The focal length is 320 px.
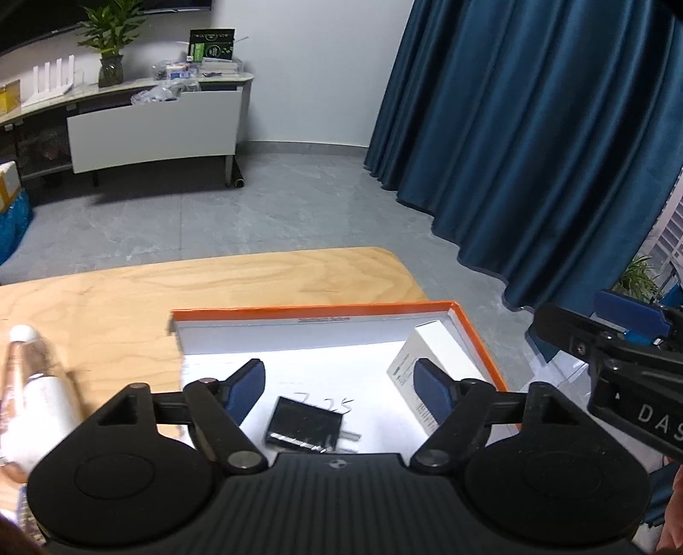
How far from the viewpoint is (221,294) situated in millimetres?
271

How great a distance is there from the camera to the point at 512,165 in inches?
34.79

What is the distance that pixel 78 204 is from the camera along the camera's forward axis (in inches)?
35.64

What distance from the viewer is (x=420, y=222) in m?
1.33

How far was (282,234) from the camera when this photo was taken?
102.6 centimetres

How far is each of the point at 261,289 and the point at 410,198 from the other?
4.027 feet

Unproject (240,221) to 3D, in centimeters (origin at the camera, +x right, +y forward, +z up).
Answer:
(-35.2, 102.6, 24.8)

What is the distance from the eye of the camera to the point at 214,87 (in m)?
0.86

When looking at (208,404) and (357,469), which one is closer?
(357,469)

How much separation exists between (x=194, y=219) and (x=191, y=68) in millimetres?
612

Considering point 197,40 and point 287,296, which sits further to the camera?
point 197,40

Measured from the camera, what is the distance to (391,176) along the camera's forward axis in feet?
4.71

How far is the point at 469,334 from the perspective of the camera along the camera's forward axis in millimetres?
237

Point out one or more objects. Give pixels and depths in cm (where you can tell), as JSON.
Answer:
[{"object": "white box", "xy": [442, 346], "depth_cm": 19.5}, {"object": "orange-rimmed white tray", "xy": [325, 308], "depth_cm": 22.1}, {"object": "white cap", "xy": [24, 333]}, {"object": "wooden table", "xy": [239, 278], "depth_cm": 29.1}, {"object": "black power adapter", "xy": [304, 424], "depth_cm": 17.8}]

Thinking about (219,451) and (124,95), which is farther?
(124,95)

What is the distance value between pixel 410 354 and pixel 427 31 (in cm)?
147.0

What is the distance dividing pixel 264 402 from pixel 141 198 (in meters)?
1.17

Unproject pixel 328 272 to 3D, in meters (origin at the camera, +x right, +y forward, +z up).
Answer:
(-0.015, 0.325, 0.023)
